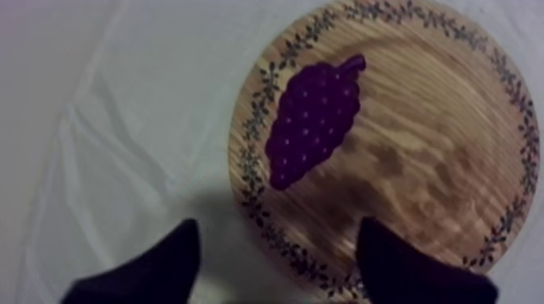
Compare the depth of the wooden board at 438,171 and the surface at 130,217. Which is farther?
The surface at 130,217
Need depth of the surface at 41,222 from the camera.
38.1 centimeters
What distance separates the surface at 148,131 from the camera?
36.6 centimeters
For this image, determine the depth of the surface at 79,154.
38.0 centimeters
